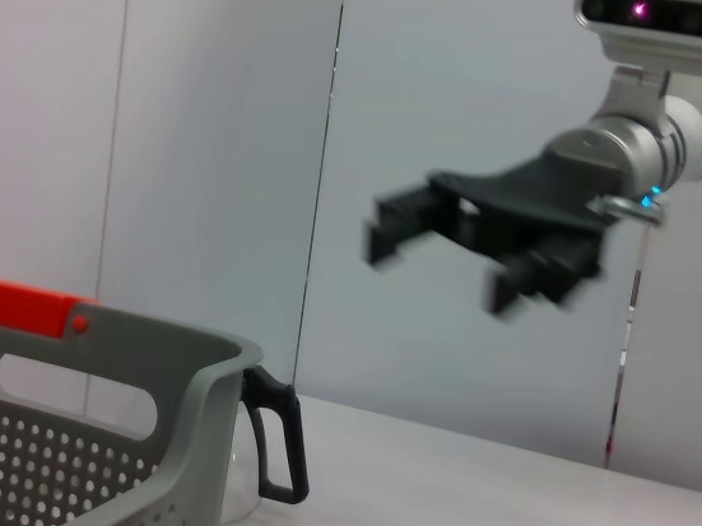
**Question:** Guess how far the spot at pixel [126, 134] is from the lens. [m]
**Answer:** Approximately 0.638 meters.

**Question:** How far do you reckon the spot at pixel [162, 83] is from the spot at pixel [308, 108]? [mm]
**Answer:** Approximately 289 millimeters.

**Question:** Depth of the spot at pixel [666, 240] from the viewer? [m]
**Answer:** Approximately 0.891 meters.

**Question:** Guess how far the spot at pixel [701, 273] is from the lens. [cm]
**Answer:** Approximately 88.3 centimeters.

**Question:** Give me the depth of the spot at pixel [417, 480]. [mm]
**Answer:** Approximately 754 millimeters.

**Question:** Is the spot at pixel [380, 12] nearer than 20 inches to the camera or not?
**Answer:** No.

